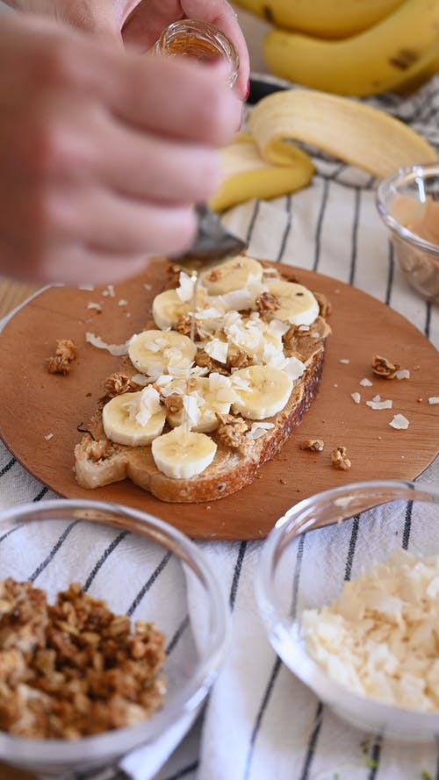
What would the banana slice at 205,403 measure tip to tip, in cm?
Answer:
Approx. 3.9 cm
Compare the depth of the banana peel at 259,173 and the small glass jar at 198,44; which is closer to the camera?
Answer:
The small glass jar
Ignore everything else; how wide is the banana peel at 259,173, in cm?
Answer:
Approx. 6.6 cm
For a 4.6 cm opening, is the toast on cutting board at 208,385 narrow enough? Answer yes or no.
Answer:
No
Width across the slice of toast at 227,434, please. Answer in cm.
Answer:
Approx. 9.5 cm
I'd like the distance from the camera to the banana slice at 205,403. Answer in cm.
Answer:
Approx. 71.1 cm
